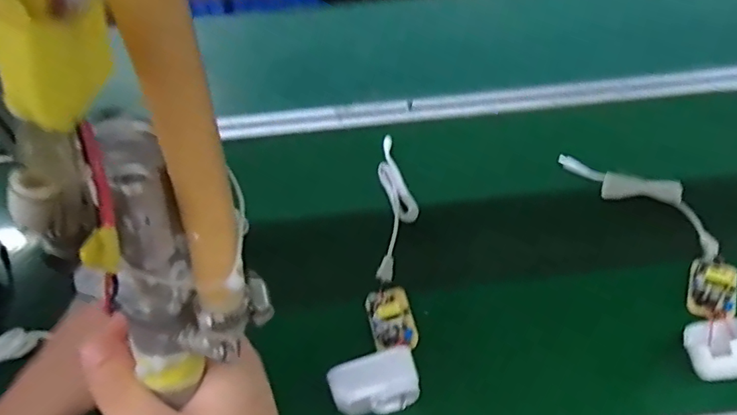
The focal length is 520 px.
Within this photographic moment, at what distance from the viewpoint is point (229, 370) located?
0.238 meters

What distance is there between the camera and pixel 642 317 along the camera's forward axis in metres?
0.447

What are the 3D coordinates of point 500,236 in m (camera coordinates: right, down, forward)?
(0.147, 0.032, 0.567)

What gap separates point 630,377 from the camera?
0.444 m

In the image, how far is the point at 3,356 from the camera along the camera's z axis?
486mm

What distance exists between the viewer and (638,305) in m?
0.449

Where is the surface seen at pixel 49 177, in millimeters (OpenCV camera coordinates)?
(-76, -7, 129)

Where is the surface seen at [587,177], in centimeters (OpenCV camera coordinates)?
(24.2, -3.3, 55.8)

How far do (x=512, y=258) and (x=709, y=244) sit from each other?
191 millimetres

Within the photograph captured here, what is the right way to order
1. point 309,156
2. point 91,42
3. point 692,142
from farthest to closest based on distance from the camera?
point 692,142, point 309,156, point 91,42

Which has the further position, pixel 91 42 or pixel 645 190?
pixel 645 190

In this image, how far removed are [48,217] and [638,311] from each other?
1.503 ft

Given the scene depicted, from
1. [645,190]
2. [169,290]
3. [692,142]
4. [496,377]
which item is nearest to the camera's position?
[169,290]

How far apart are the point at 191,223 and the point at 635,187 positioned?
0.510 meters

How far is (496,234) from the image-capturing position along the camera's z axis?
566mm

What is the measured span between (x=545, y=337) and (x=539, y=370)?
0.030 meters

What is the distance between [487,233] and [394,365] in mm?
218

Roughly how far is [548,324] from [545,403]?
0.069 m

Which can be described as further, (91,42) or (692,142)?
(692,142)

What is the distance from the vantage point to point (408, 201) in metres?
0.554

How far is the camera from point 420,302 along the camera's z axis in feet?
1.820

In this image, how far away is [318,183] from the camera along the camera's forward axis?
24.36 inches

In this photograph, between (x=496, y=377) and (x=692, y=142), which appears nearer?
(x=496, y=377)
